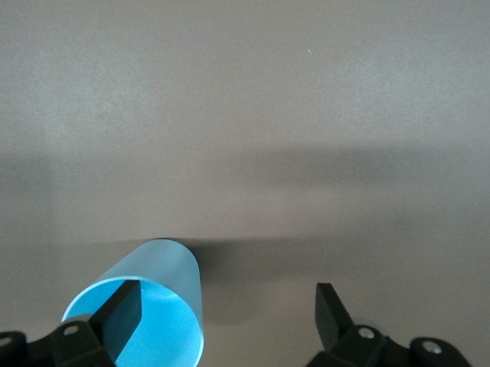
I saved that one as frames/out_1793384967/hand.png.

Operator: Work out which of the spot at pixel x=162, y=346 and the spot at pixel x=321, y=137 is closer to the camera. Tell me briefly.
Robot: Closer: the spot at pixel x=162, y=346
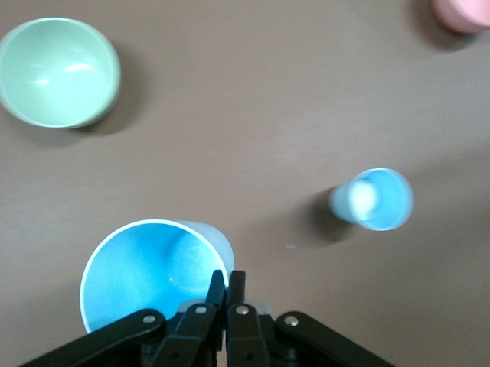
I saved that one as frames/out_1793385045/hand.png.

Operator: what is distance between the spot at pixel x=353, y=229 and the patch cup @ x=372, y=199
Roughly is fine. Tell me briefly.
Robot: Roughly 56 mm.
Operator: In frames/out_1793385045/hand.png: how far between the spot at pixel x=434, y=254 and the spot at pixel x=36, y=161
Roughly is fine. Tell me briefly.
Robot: Approximately 587 mm.
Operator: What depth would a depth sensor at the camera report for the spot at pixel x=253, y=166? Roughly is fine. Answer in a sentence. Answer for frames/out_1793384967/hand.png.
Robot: Its depth is about 231 mm.
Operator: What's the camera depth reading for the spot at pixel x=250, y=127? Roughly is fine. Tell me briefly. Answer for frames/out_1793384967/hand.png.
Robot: 226 mm.
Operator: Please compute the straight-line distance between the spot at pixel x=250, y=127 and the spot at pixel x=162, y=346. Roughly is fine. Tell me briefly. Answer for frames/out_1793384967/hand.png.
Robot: roughly 166 mm
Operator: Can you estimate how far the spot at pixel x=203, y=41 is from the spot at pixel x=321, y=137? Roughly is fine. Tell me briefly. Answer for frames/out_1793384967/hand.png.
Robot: Around 112 mm, point to point.
